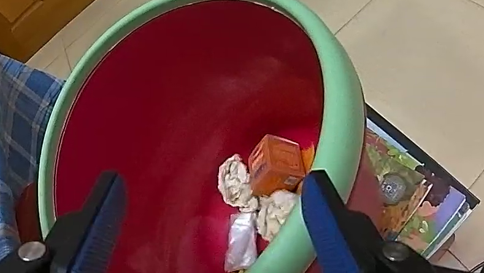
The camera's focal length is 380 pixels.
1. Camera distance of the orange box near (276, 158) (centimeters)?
39.4 cm
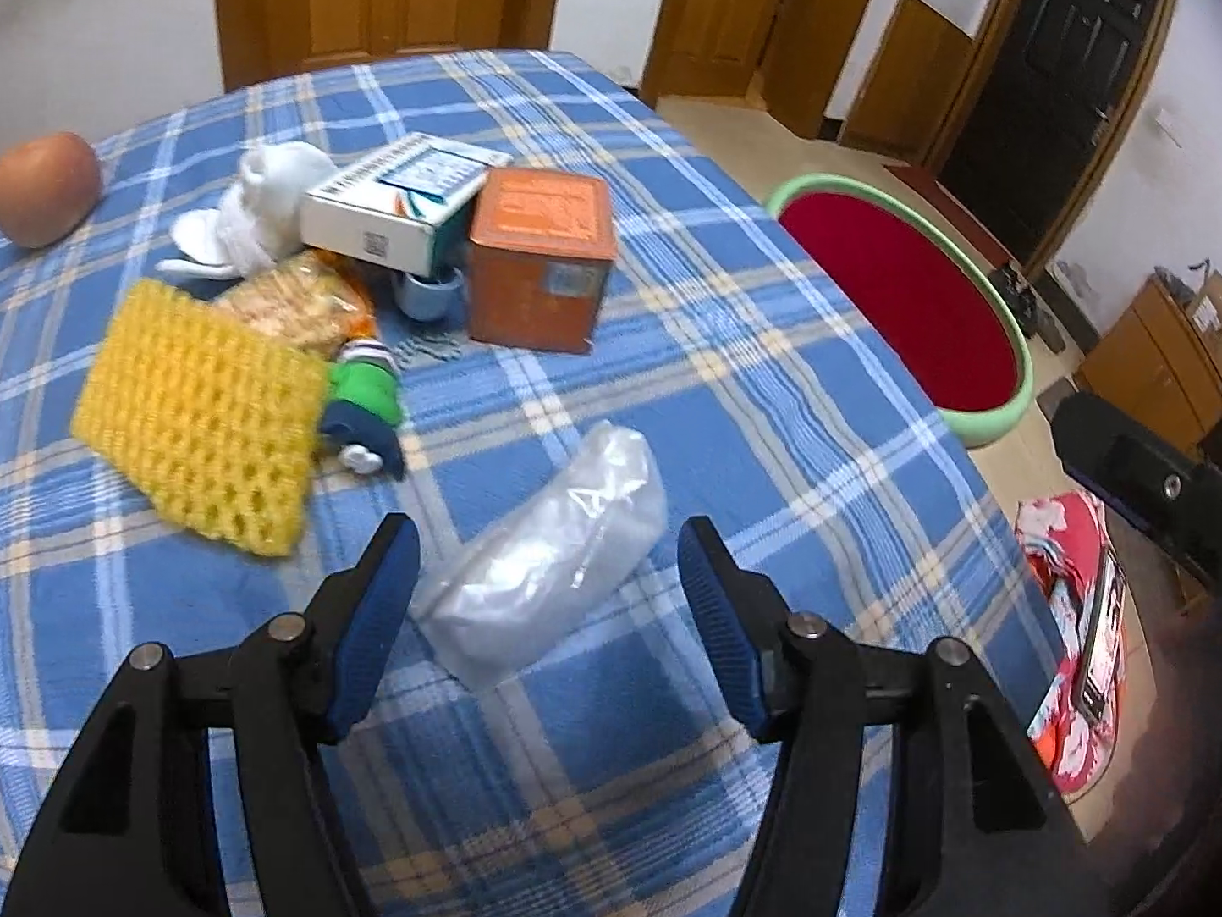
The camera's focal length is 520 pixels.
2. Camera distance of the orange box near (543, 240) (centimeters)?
15.2 cm
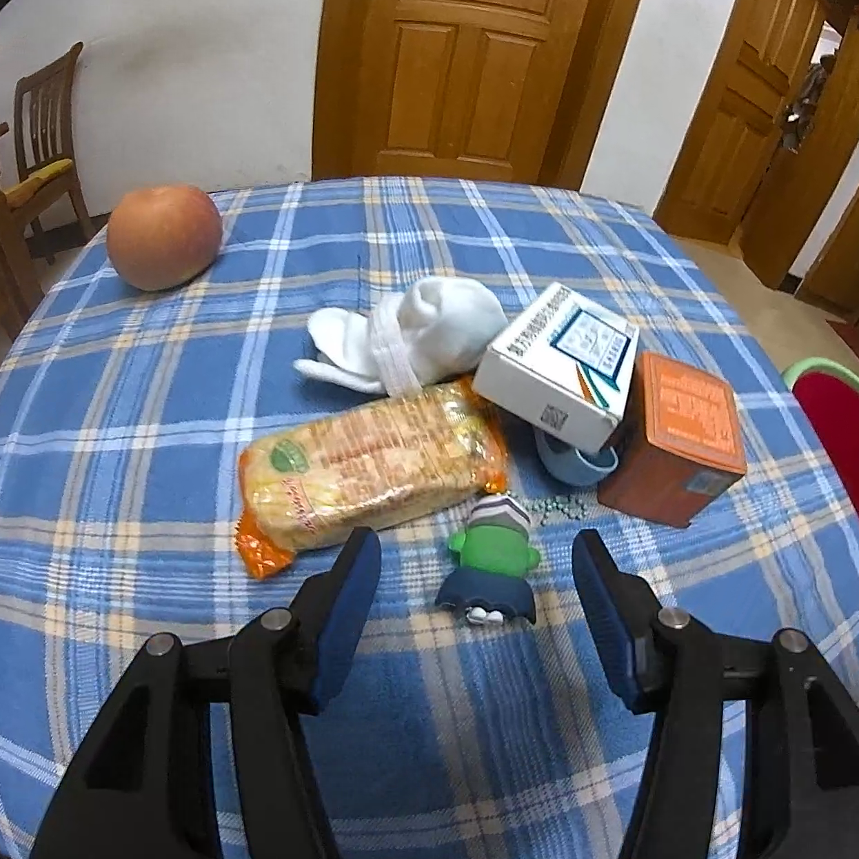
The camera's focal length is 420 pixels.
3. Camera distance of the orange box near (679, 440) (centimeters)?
13.2 cm
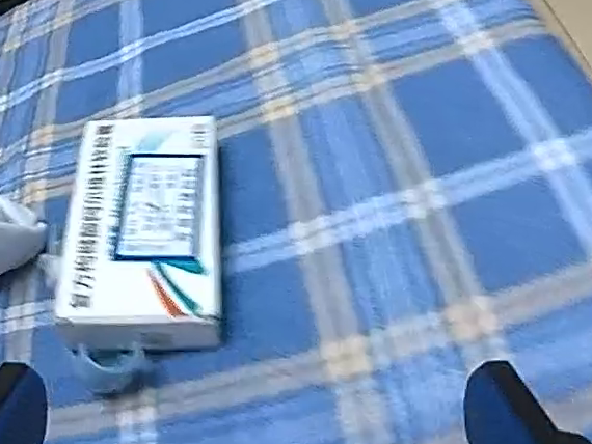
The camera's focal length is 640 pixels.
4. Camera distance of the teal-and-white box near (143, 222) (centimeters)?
20.5 cm
